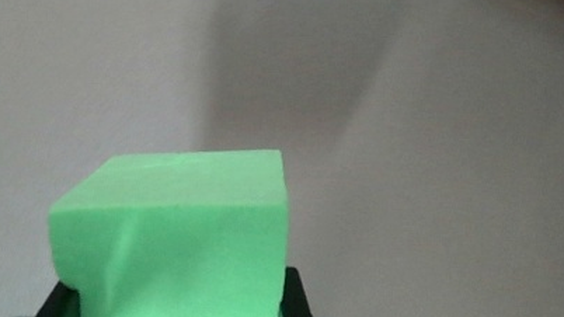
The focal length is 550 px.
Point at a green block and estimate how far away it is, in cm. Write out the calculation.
Position in the image: (170, 240)
Opposite edges: (79, 291), (281, 291)
Apparent size = 281 - 79 = 202 px
Real size: about 4.9 cm
Depth = focal length * real size / apparent size = 550 * 4.9 / 202 = 13.3 cm
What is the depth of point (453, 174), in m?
0.261
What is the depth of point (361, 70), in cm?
25.6
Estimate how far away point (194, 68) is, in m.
0.262
